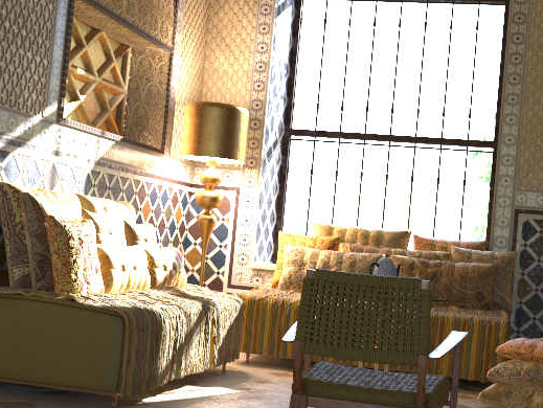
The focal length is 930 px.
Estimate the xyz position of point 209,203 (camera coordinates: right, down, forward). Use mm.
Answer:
(-693, -6, 10500)

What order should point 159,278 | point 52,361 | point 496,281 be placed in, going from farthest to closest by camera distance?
point 496,281, point 159,278, point 52,361

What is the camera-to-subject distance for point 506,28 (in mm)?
11586

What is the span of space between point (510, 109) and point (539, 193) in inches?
40.3

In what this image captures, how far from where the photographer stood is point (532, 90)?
10536 millimetres

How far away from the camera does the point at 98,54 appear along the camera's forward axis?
9496 mm

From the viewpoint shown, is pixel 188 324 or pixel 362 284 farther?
pixel 188 324

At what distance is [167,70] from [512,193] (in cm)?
416

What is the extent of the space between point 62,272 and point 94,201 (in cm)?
162

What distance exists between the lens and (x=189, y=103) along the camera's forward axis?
1051 cm

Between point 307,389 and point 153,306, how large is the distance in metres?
2.89

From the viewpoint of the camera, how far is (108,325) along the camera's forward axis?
22.0 ft

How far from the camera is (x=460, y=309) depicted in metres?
9.69

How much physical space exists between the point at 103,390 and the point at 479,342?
4140 mm

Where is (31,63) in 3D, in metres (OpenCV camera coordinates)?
(-1.95, -1.15, 7.67)

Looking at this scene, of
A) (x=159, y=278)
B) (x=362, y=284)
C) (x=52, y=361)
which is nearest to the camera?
(x=362, y=284)

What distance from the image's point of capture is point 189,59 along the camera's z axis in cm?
1109

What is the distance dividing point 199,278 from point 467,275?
338 cm

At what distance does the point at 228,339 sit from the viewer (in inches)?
352

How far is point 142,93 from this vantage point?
33.6 ft

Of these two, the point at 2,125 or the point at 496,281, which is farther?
the point at 496,281

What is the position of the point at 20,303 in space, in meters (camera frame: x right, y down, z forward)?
(-1.84, 0.74, 6.90)

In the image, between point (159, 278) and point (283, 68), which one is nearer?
point (159, 278)
